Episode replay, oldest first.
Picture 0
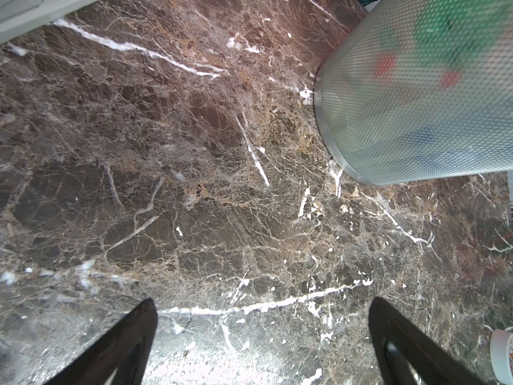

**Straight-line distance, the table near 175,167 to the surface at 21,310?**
Roughly 14.4 cm.

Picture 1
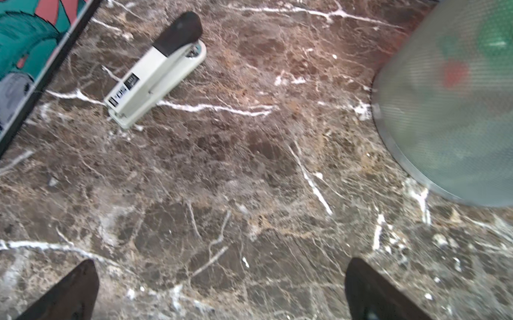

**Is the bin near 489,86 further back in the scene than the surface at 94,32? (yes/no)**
No.

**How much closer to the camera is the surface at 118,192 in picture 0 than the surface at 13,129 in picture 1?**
7.2 cm.

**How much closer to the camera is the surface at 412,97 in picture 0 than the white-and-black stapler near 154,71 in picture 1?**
5.9 cm.

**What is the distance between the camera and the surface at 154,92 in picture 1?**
Roughly 29.2 cm.

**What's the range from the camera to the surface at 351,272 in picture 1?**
Roughly 10.4 cm.

